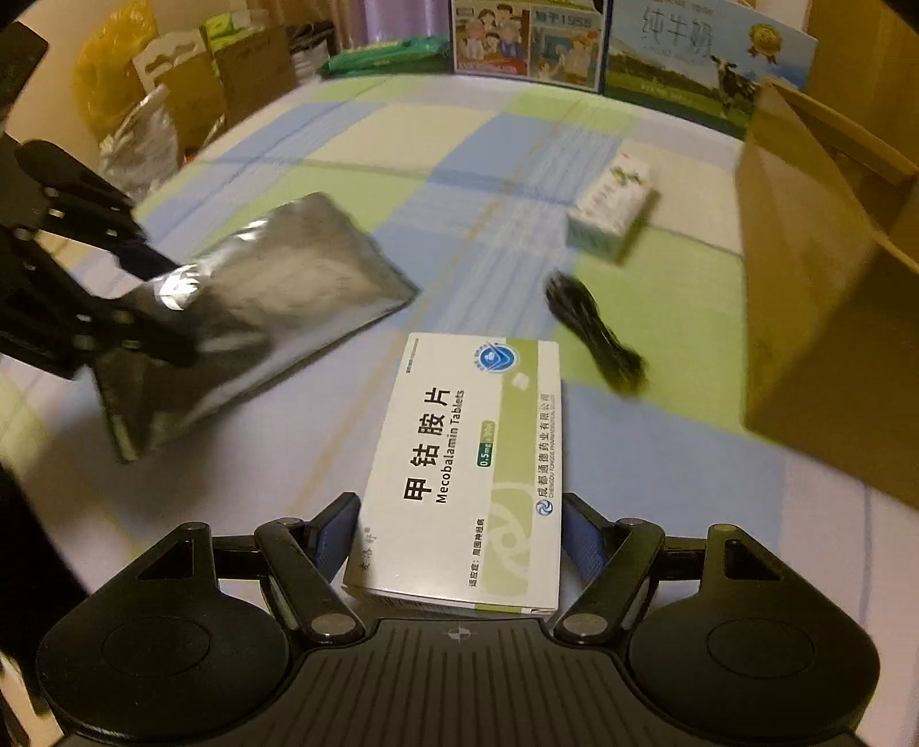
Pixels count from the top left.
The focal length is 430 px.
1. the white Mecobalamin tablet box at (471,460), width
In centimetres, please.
6.0 cm
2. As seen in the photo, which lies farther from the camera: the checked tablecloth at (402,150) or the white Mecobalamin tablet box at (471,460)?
The checked tablecloth
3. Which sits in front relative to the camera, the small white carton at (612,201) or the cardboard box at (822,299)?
The cardboard box
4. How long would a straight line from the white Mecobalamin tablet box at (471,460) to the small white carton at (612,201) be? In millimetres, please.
228 mm
